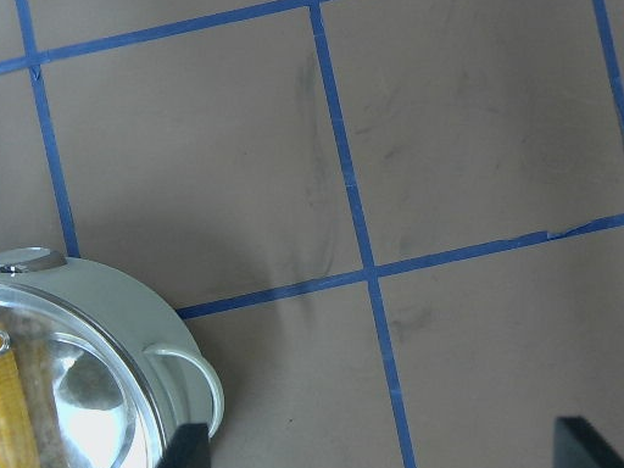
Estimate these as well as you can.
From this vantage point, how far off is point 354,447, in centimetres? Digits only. 48.3
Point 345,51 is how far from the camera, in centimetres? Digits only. 46.9
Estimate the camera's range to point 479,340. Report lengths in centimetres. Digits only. 47.3
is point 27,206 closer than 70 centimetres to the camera yes
